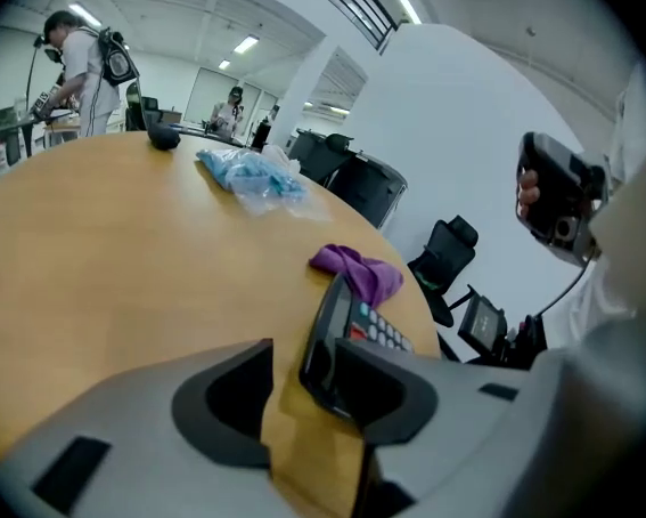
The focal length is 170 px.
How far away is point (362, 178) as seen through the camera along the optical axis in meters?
1.359

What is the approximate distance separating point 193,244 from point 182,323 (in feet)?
0.304

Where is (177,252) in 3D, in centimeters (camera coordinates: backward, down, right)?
(-13.8, -0.6, -14.6)

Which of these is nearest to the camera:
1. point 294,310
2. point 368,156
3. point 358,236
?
point 294,310

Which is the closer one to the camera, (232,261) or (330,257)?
(232,261)

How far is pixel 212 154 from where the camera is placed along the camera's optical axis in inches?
11.67

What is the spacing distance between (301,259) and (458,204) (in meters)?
1.918

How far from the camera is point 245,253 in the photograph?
0.190m

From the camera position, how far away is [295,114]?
1.813 meters

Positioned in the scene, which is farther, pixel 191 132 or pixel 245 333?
pixel 191 132

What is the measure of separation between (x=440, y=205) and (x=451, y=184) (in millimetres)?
255

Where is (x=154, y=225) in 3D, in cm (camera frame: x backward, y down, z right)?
(-14.1, -3.8, -19.0)

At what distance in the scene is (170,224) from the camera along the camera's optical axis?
0.156m

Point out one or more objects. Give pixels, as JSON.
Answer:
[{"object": "calculator", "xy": [350, 326]}, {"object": "cloth", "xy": [359, 268]}]

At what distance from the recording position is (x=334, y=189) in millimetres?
1614

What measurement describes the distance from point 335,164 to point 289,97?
1.415m

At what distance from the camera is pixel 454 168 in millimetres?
1426

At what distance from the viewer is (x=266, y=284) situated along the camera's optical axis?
174 mm
